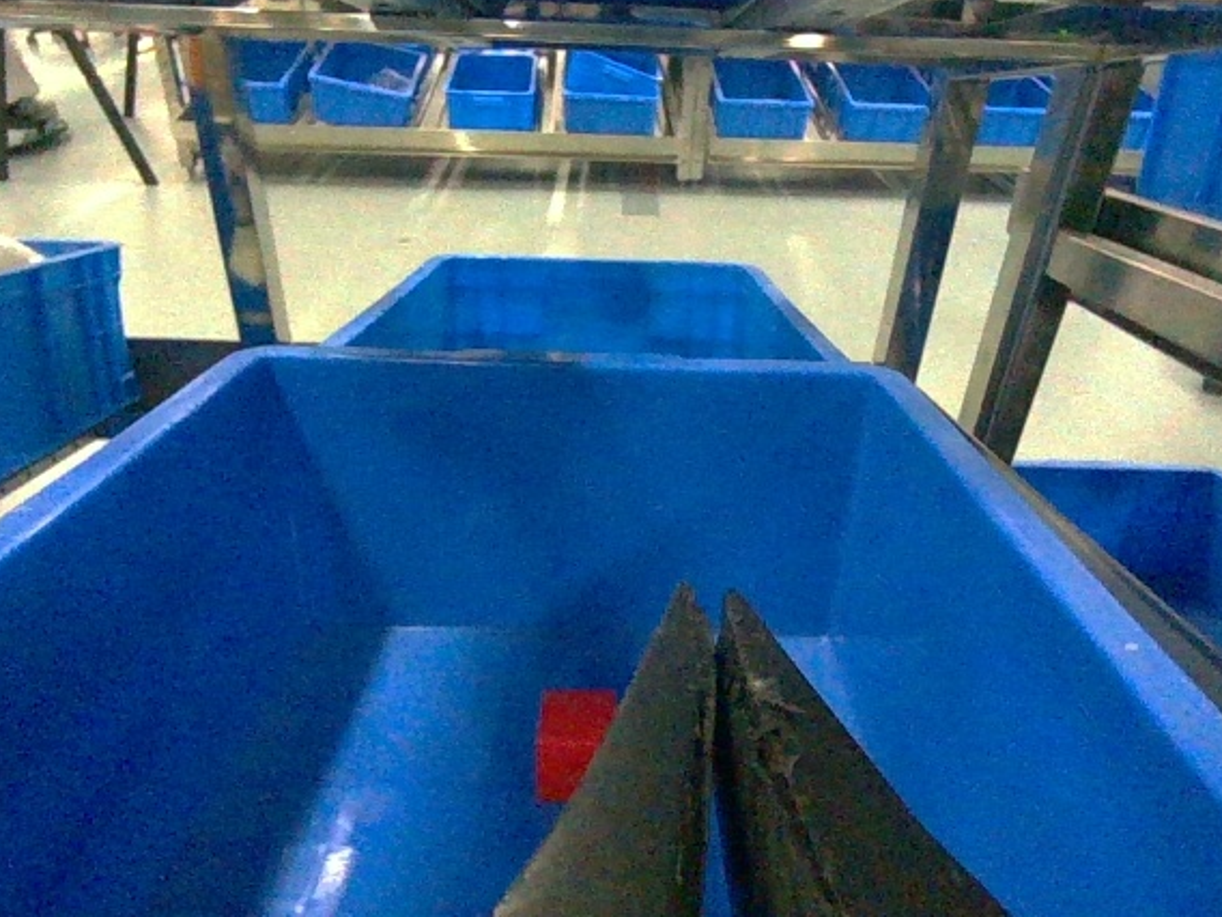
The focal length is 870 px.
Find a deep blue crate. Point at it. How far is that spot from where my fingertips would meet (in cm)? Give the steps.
Where the fingertips would meet: pixel (705, 619), depth ~ 10.1 cm
Deep blue crate: pixel (528, 304), depth ~ 87.4 cm
Forward = object depth - fingertip depth = 87.4 - 10.1 = 77.3 cm
Right of the fingertips ~ -11.0 cm
Down from the fingertips ~ -14.3 cm
Distance = sqrt(forward**2 + right**2 + down**2) = sqrt(77.3**2 + (-11.0)**2 + (-14.3)**2) = 79.4 cm
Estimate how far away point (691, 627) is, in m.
0.09
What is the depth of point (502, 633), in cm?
50.8
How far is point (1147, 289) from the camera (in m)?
0.65
